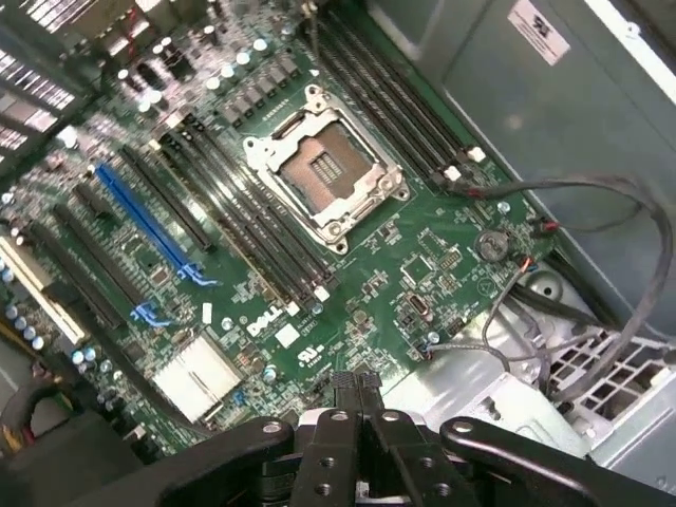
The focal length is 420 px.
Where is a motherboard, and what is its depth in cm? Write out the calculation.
Position in the image: (240, 231)
Endpoints: (86, 377), (424, 81)
Size in the image = sqrt((424 - 86)^2 + (377 - 81)^2) = 449 px
Real size: about 31.1 cm
Depth = focal length * real size / size in the image = 420 * 31.1 / 449 = 29.1 cm
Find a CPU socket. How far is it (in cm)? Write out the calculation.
Position in the image: (324, 166)
Endpoints: (284, 121), (367, 214)
Size in the image = sqrt((367 - 284)^2 + (214 - 121)^2) = 125 px
Real size: about 8.5 cm
Depth = focal length * real size / size in the image = 420 * 8.5 / 125 = 28.6 cm
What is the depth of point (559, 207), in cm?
26.6
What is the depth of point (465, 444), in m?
0.095
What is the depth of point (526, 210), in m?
0.288
